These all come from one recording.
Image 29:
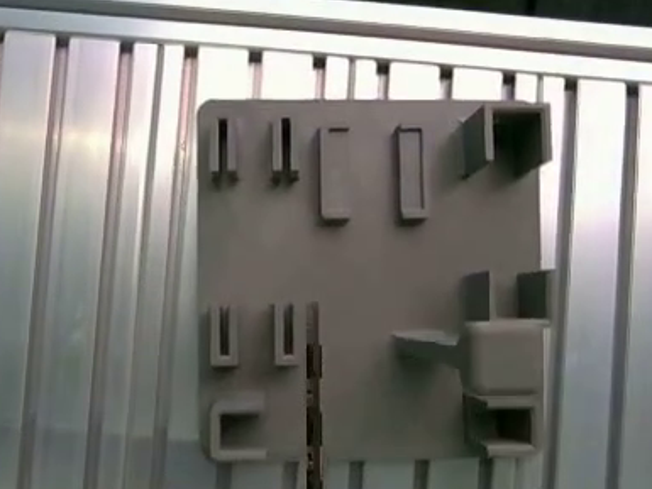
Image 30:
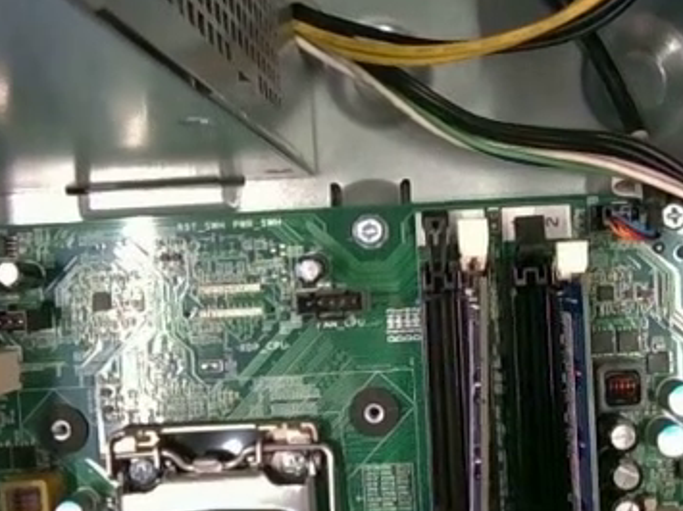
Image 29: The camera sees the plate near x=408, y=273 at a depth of 16.1 inches.
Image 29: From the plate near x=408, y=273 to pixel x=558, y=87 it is 6.0 inches.
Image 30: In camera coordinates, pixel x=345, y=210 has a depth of 7.3 inches.
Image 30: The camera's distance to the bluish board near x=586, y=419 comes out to 5.9 inches.
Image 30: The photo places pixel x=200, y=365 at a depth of 7.4 inches.
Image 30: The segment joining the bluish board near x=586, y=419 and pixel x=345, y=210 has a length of 2.9 inches.
